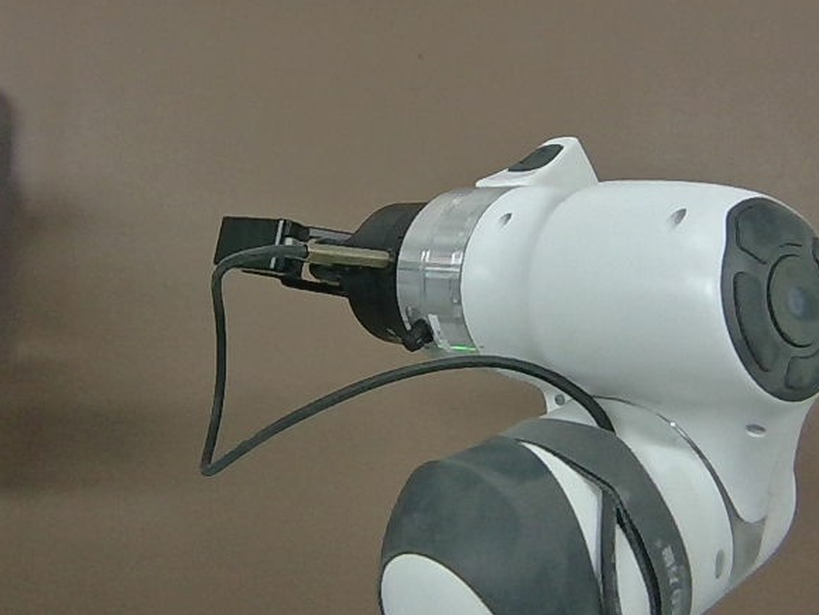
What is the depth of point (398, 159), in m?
0.89
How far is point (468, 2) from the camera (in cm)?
92.2
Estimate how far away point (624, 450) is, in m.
0.36
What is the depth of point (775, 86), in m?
0.91
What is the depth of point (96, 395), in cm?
85.7
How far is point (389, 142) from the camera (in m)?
0.89
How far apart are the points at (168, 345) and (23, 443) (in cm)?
15.0
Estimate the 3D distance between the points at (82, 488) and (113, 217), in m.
0.24
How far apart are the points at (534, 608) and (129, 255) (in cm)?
64.8
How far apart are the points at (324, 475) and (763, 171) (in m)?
0.49
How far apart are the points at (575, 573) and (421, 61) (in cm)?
64.9
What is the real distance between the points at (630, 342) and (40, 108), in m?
0.71
